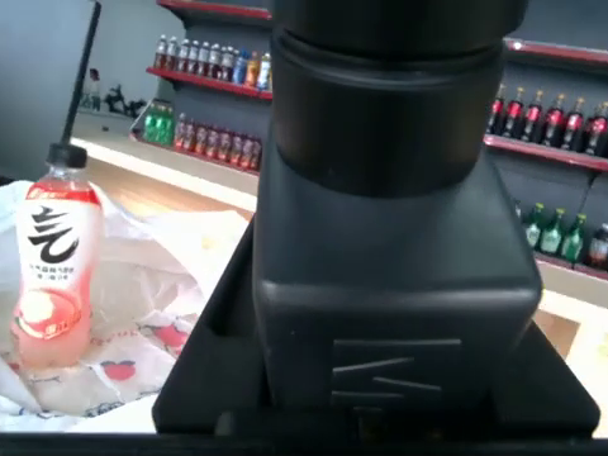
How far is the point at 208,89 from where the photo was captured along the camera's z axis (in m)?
2.134

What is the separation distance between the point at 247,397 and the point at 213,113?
221.7 centimetres

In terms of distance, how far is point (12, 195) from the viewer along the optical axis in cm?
44.5

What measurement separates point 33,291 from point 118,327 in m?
0.120

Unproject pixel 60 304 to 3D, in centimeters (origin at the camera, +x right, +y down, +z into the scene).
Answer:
(-22.9, 7.2, 39.9)

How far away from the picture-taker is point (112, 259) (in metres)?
0.562

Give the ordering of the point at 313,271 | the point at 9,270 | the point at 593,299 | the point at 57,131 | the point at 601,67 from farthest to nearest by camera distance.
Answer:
the point at 601,67, the point at 57,131, the point at 9,270, the point at 593,299, the point at 313,271

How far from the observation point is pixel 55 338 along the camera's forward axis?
404 mm

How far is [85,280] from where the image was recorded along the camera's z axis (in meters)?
0.410

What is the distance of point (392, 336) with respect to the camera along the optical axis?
0.056 meters

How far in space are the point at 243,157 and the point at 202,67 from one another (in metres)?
0.496

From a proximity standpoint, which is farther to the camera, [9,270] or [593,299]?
[9,270]

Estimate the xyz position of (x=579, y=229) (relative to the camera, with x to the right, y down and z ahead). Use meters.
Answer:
(1.038, 0.008, 1.508)

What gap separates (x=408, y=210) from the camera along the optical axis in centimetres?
6.1

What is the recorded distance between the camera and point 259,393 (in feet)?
0.231

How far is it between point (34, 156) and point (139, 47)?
6.510ft

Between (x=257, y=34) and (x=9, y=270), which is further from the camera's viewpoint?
(x=257, y=34)

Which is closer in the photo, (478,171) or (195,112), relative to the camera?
(478,171)

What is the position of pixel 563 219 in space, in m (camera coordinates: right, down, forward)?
(1.014, -0.032, 1.571)

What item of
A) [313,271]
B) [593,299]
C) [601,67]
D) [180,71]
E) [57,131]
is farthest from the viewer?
[180,71]

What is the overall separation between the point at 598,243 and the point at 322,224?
1767mm

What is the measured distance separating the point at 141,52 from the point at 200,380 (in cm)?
264.7

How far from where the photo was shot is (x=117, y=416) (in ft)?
1.039
